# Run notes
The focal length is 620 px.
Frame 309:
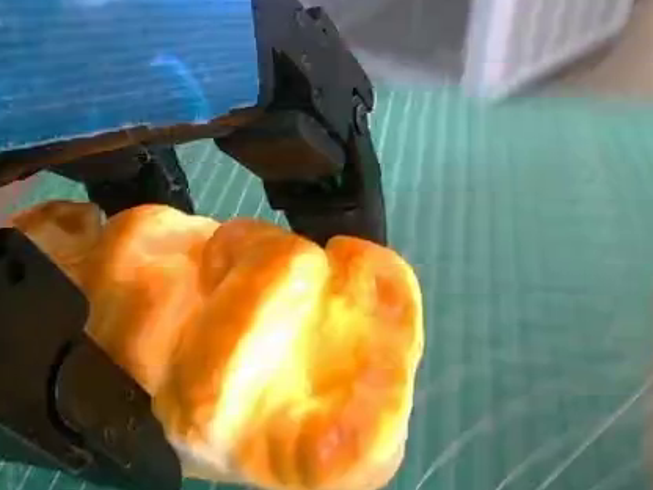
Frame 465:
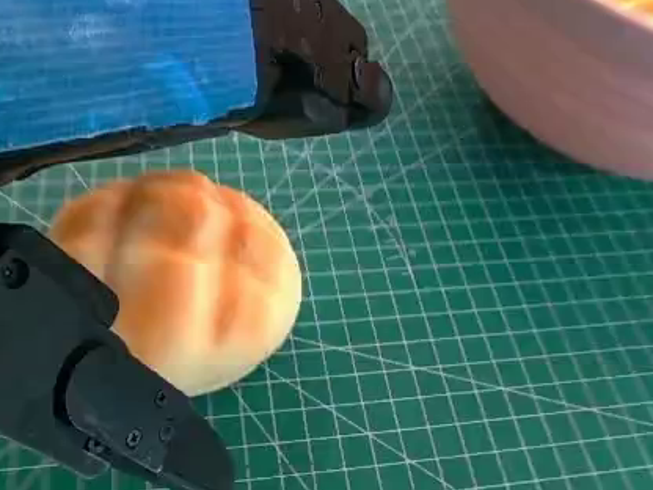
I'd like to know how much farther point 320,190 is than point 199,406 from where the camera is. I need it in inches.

2.2

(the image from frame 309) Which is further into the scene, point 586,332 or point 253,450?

point 586,332

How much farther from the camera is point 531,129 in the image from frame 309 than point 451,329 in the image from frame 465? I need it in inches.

4.1

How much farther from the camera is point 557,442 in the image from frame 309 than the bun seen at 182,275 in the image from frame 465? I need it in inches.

1.9

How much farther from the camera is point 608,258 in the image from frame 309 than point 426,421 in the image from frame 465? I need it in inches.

2.2

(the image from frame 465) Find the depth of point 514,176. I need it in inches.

10.5

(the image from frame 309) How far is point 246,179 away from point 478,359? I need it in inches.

5.4

